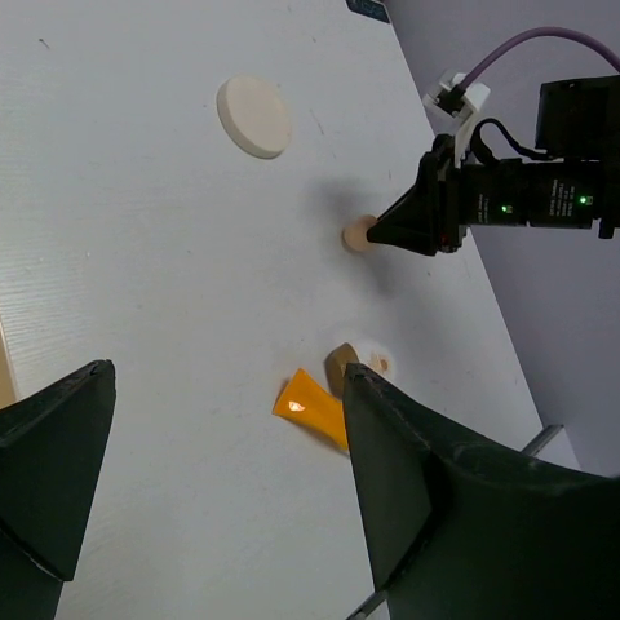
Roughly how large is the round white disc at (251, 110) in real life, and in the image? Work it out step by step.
Actual size: about 9.0 cm
Edges: (233, 77), (276, 156)
Apparent size = sqrt((276 - 233)^2 + (156 - 77)^2) = 90 px
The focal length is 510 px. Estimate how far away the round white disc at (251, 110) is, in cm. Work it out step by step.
Depth = focal length * actual size / apparent size = 510 * 9.0 / 90 = 51.0 cm
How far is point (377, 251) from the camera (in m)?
0.60
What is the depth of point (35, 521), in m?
0.09
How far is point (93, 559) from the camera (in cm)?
32.3
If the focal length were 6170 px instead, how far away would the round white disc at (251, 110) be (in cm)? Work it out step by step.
Depth = focal length * actual size / apparent size = 6170 * 9.0 / 90 = 617.0 cm
